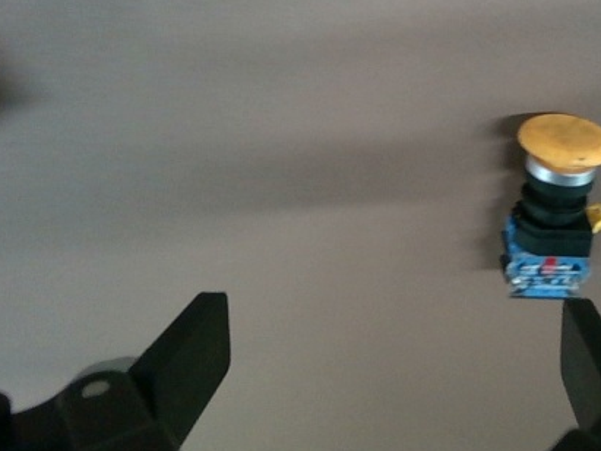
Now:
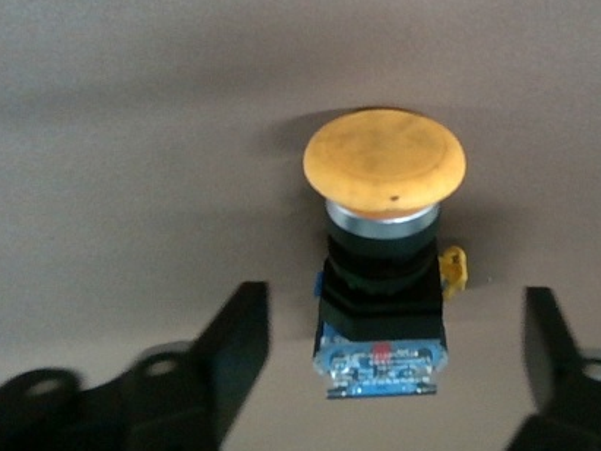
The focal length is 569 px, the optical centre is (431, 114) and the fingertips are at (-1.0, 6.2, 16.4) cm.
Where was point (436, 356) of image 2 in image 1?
[583, 271]
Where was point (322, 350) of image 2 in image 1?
[513, 260]
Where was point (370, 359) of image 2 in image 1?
[542, 269]
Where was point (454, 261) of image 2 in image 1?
[596, 211]
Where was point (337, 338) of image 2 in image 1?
[523, 253]
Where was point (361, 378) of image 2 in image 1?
[534, 283]
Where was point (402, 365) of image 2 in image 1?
[561, 275]
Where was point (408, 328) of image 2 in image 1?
[569, 249]
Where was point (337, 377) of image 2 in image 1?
[519, 281]
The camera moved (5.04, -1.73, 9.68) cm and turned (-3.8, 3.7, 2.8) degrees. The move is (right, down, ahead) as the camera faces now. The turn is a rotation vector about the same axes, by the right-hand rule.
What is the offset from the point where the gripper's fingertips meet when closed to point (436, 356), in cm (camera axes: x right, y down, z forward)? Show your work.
In image 1: (583, 271)
Lens distortion: small
Without the rotation = (583, 271) rotated by (3.8, -3.7, -2.8) degrees = (549, 223)
Shift in y = 223 - 356 = -133 px
Pixels from centre = 223 - 114 = 109 px
Depth = (focal length * move down - pixels from centre * move ahead) / shift = (569 * (-1.73) - 109 * 9.68) / (-133) = (-984.37 - 1055.12) / (-133) = -2039.49 / (-133) = 15.3 cm
Right of the camera = (x - centre x) * depth / focal length = (436 - 431) * 15.3 / 569 = 0.1 cm
Down from the camera = (y - centre y) * depth / focal length = (356 - 114) * 15.3 / 569 = 6.5 cm
From the fingertips = (right, down, depth) - fingertips = (0.1, 6.5, 15.3) - (-1.0, 6.2, 16.4) = (1.1, 0.3, -1.1) cm
If I closed now, would that point be between the fingertips? yes
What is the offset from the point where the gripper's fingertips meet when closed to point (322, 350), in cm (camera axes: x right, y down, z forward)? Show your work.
In image 1: (513, 260)
Lens distortion: small
Without the rotation = (513, 260) rotated by (3.8, -3.7, -2.8) degrees = (481, 216)
Shift in x = 481 - 322 = 159 px
Pixels from centre = 481 - 431 = 50 px
Depth = (focal length * move right - pixels from centre * move ahead) / shift = (569 * 5.04 - 50 * 9.68) / 159 = (2867.76 - 484) / 159 = 2383.76 / 159 = 15.0 cm
Right of the camera = (x - centre x) * depth / focal length = (322 - 431) * 15.0 / 569 = -2.9 cm
Down from the camera = (y - centre y) * depth / focal length = (350 - 114) * 15.0 / 569 = 6.2 cm
From the fingertips = (right, down, depth) - fingertips = (-2.9, 6.2, 15.0) - (-1.0, 6.2, 16.4) = (-1.9, 0.0, -1.4) cm
If I closed now, would that point be between the fingertips? yes
